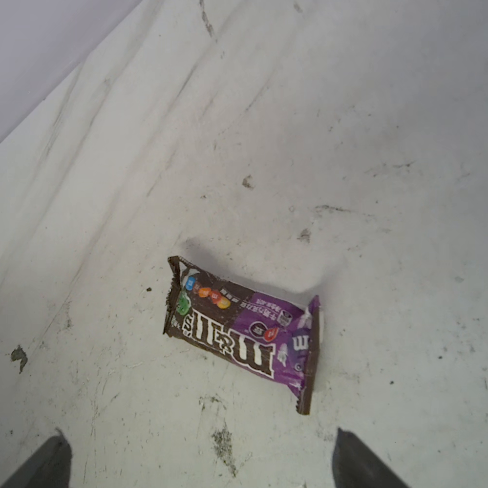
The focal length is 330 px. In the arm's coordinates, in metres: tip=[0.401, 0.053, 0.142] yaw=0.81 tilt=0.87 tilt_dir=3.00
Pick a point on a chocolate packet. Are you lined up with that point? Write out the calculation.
Chocolate packet: pixel (259, 331)
Spot straight below the gripper: (302, 394)
Gap right in the image ~ -0.022 m
Gap up in the image ~ 0.032 m
Image right, in the arm's axes = (cos(yaw), sin(yaw)) = (cos(0.81), sin(0.81)) = (0.689, 0.724)
Image up, in the arm's axes = (-sin(yaw), cos(yaw)) = (-0.724, 0.689)
Move = gap right * image right + gap up * image up = -0.022 * (0.689, 0.724) + 0.032 * (-0.724, 0.689) = (-0.038, 0.006) m
New position = tip + move = (0.401, 0.053) + (-0.038, 0.006) = (0.363, 0.059) m
Length of the move = sqrt((-0.038)**2 + 0.006**2) = 0.038 m
Lined up (within 0.02 m)? 0.038 >= 0.02, so no
